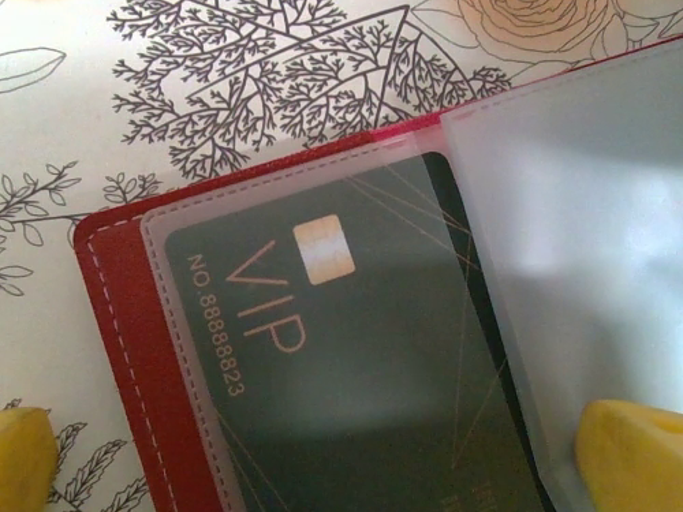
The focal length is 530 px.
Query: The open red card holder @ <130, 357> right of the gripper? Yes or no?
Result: no
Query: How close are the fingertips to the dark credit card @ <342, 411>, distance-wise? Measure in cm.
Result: 0.7 centimetres away.
